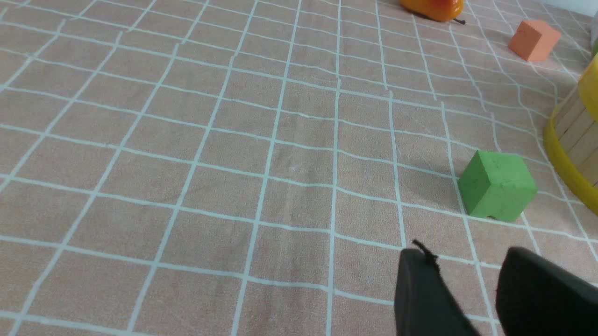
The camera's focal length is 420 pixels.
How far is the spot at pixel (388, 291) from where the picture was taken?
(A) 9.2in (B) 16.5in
A
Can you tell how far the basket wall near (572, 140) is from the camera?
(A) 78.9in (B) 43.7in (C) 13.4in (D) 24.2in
C
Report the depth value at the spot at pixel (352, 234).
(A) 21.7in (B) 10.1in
B
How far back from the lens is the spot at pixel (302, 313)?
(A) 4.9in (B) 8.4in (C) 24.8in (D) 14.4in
B
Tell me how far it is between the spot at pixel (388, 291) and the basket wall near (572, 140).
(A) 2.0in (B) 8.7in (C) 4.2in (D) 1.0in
B
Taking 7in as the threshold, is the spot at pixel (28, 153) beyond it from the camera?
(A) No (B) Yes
B
